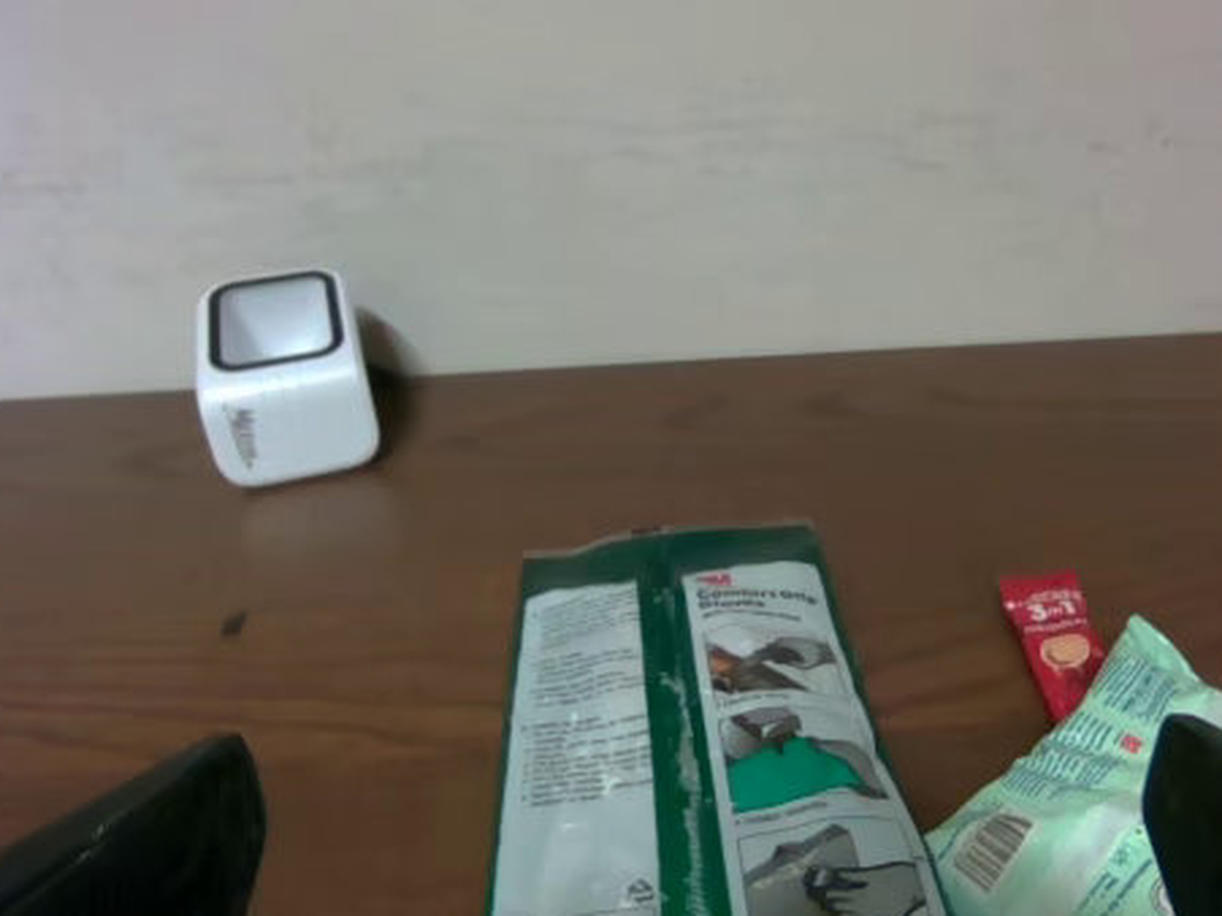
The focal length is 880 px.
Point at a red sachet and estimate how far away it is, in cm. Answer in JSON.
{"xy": [1041, 597], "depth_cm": 36.2}
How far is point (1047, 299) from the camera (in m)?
0.604
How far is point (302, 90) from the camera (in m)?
0.522
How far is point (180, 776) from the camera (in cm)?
8.2
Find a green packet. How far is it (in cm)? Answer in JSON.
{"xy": [711, 849], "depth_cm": 25.9}
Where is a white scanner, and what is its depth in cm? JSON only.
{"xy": [283, 388], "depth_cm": 46.5}
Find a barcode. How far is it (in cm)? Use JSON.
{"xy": [987, 852], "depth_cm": 25.9}
